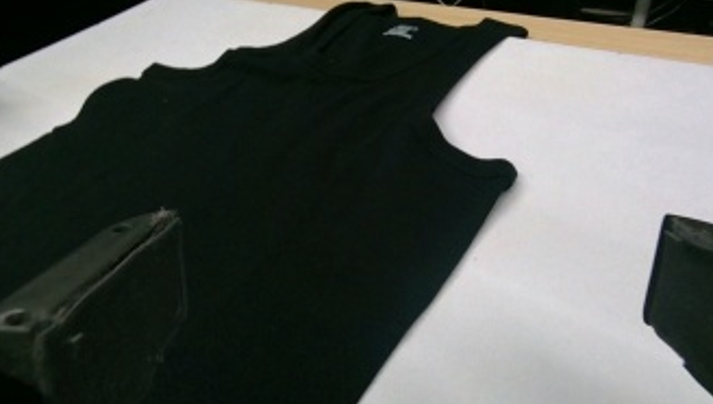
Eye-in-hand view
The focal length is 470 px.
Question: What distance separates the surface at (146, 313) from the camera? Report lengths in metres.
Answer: 0.075 metres.

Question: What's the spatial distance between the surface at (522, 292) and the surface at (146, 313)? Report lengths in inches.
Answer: 7.4 inches.

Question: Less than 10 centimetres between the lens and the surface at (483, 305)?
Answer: No.

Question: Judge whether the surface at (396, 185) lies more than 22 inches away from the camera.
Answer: No.

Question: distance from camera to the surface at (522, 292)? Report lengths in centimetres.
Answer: 22.3 centimetres.

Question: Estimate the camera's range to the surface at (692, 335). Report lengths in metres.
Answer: 0.080 metres.

